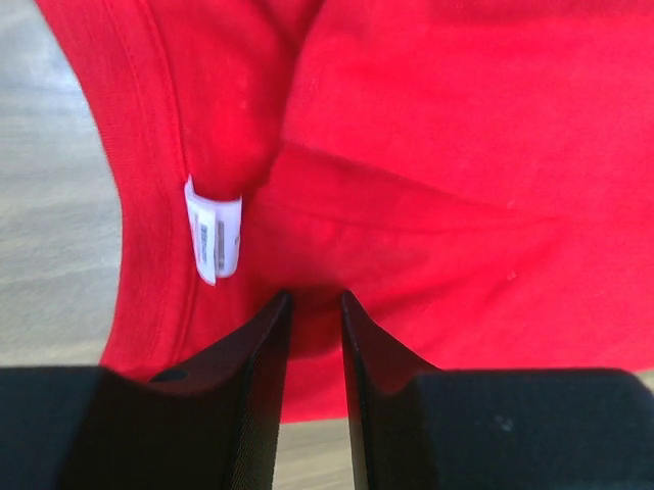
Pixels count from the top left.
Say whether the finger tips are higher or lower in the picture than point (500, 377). higher
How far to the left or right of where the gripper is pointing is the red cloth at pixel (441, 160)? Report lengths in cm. right: 4.4 centimeters
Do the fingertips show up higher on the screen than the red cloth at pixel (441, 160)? no
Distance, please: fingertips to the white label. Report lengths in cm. 4.6 centimeters
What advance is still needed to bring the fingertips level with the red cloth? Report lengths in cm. 2.8 centimeters
